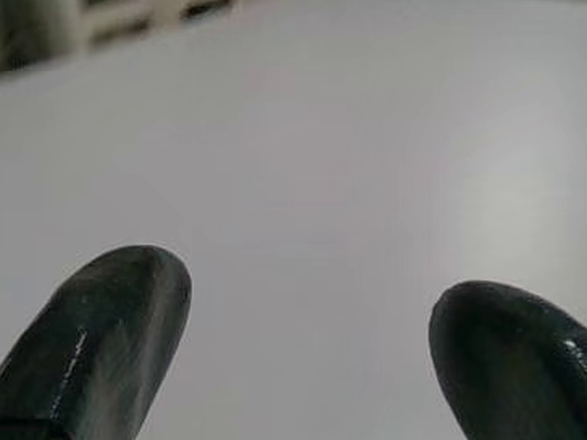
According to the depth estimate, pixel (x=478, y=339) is 3.7 inches from the camera.
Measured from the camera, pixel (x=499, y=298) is 3.6 inches away.
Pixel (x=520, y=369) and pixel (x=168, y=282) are 2.0 inches apart.
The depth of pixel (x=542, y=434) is 2.9 inches.
